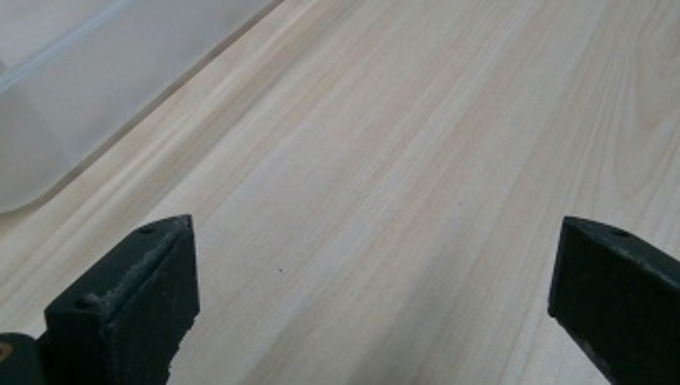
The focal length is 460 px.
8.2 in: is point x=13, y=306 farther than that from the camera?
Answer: Nope
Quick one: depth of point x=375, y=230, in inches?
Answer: 6.2
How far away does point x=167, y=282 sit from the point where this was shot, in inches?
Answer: 3.0
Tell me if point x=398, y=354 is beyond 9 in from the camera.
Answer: Nope
